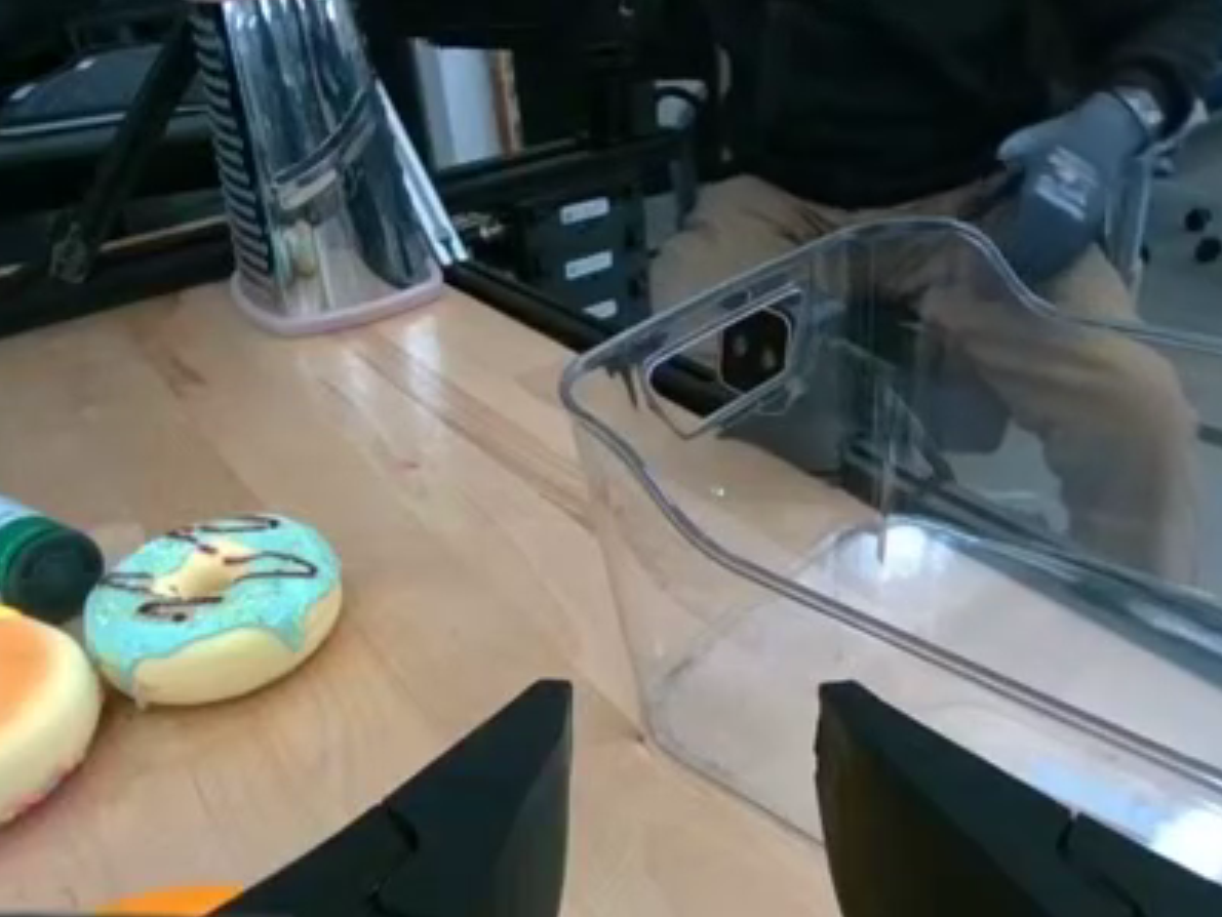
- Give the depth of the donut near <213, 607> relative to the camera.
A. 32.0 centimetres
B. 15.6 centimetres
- A
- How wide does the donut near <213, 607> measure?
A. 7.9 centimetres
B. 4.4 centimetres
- A
